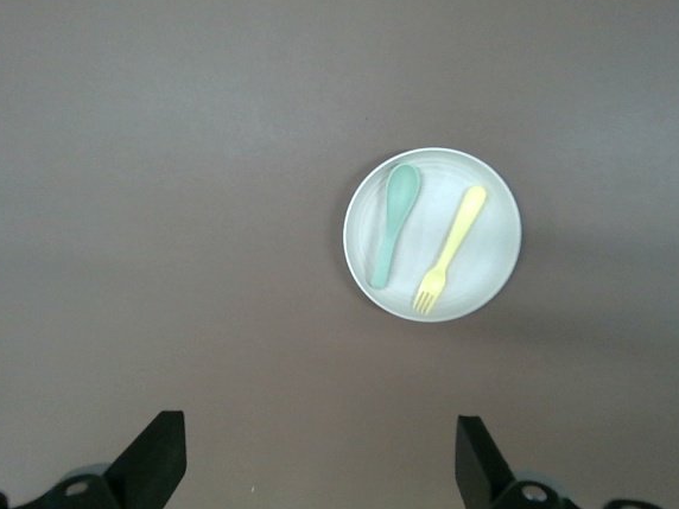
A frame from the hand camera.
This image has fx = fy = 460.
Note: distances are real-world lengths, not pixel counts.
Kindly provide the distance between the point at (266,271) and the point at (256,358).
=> 4.6 in
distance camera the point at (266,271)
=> 22.4 in
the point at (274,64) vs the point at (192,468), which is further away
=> The point at (192,468)
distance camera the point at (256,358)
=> 23.3 in
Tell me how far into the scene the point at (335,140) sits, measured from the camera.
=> 21.1 in
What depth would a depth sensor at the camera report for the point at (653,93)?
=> 19.6 in
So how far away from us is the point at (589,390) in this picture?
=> 22.2 in
